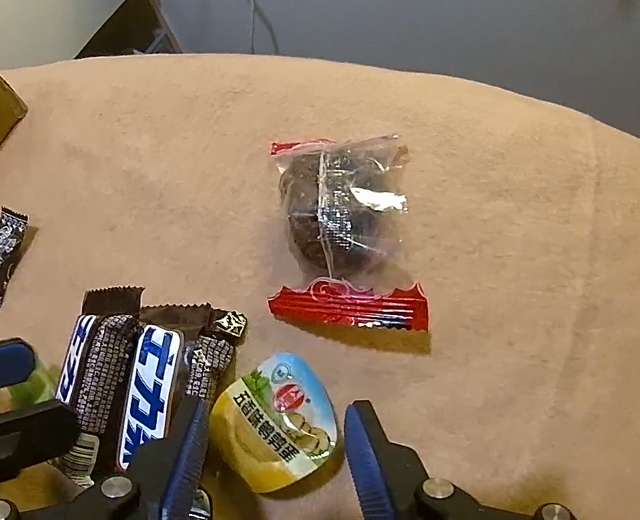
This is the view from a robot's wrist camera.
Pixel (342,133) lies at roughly 17.3 centimetres from the camera.
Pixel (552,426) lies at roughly 11.7 centimetres from the camera.
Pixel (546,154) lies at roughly 16.0 centimetres from the camera.
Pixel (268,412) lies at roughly 11.5 centimetres from the camera.
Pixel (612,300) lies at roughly 13.1 centimetres from the camera.
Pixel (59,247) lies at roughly 16.7 centimetres from the camera.
